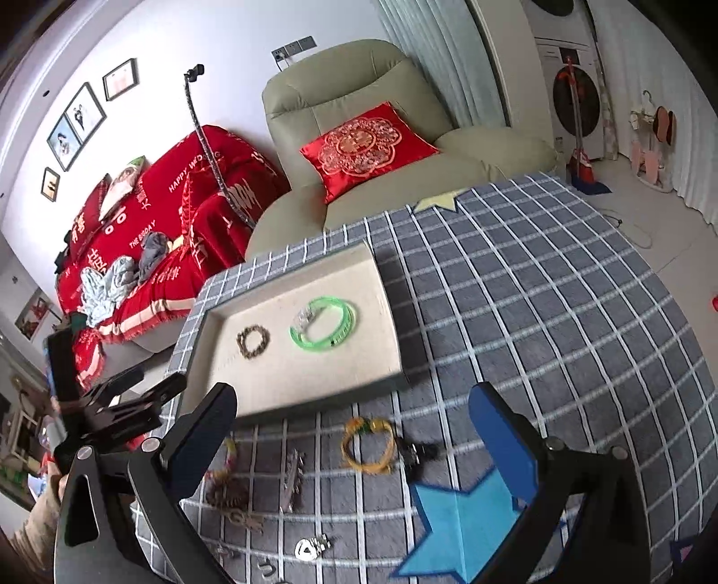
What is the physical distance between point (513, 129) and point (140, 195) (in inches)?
77.44

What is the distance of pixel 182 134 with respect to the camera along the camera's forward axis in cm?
128.0

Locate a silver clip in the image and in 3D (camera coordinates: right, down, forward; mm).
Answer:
[291,480], at (-55, 159, 213)

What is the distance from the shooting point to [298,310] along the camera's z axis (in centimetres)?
37.1

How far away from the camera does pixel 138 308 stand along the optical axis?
1082 millimetres

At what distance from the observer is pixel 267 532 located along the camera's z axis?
0.612 ft

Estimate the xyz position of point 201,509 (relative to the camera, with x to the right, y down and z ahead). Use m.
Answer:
(-0.173, 0.233, 0.218)

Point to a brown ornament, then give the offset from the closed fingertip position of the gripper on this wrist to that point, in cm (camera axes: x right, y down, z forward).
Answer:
[233, 499], offset (-12.6, 16.6, 9.1)

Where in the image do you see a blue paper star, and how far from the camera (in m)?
[466, 521], 0.145 m

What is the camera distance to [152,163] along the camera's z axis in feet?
4.423

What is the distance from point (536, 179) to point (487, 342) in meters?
0.355

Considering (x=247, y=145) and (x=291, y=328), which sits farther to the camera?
(x=247, y=145)

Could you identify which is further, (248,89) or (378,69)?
(248,89)

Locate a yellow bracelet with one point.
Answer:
(368,444)

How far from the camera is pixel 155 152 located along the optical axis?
4.293ft

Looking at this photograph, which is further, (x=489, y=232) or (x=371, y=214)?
(x=371, y=214)

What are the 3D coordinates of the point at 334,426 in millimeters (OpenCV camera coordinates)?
(-17, 113, 243)

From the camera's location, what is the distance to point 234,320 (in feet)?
1.377

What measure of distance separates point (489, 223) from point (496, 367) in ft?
0.739

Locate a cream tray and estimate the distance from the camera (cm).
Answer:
(269, 386), 30.2 cm

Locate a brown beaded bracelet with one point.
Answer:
[254, 342]

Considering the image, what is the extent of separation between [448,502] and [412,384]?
4.49 inches

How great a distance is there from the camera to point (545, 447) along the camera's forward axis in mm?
60
